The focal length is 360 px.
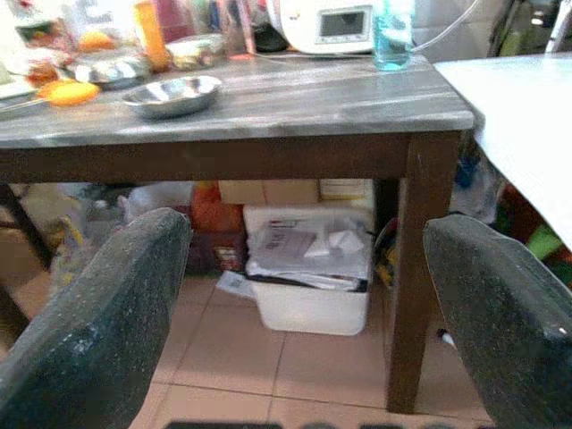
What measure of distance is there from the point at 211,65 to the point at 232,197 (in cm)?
40.0

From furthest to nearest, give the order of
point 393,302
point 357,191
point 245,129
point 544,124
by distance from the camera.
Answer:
point 357,191, point 393,302, point 245,129, point 544,124

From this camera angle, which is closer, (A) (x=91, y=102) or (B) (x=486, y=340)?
(B) (x=486, y=340)

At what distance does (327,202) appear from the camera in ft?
3.649

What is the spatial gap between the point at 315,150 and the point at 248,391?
71.8cm

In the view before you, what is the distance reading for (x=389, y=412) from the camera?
0.845 m

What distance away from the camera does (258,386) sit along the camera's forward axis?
3.078 ft

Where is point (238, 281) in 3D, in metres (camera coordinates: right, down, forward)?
(-0.159, 0.256, 1.262)

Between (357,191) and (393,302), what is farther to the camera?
(357,191)

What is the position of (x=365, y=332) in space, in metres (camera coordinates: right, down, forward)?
(0.238, 0.361, 1.048)

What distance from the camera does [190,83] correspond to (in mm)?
622

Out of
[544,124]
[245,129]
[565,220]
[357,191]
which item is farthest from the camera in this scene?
[357,191]

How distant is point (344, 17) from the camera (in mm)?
771

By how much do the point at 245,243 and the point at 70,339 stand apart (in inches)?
47.75

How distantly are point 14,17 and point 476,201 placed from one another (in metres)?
1.334

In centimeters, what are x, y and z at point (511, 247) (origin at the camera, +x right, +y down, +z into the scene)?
(4.8, 0.8, 7.5)

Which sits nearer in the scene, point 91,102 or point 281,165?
point 281,165

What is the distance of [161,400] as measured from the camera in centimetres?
93.4

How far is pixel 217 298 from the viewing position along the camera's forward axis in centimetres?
122.8

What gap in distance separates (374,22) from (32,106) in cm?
66.1

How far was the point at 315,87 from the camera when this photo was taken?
608 mm

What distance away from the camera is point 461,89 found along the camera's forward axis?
520 mm

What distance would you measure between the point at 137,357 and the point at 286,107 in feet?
1.584
